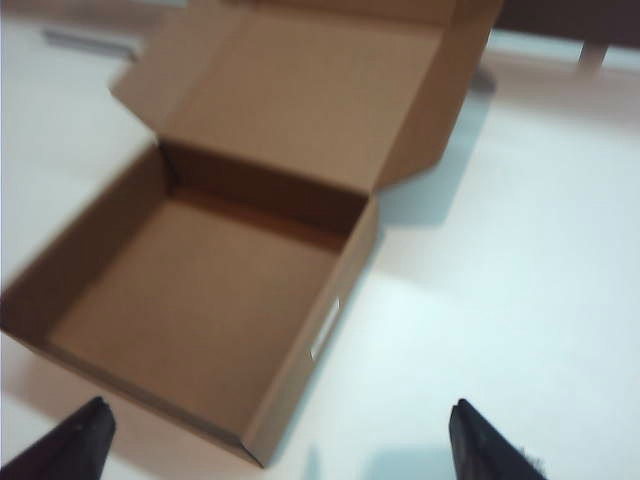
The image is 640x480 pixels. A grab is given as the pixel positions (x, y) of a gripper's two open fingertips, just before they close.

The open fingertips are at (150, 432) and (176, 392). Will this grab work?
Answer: Yes

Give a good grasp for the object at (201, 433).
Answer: [[165, 441], [192, 399]]

